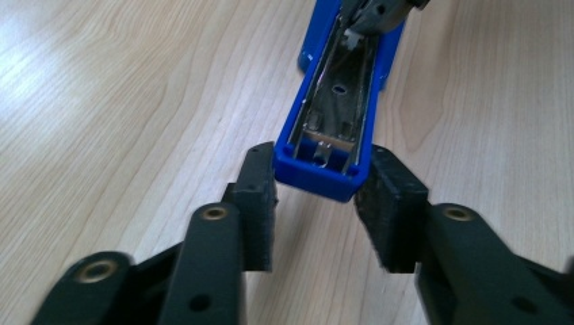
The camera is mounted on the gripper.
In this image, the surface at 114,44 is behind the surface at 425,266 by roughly 9 centimeters.
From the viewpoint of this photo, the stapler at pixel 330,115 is 8 centimeters away.
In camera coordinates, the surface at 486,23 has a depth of 19 centimeters.
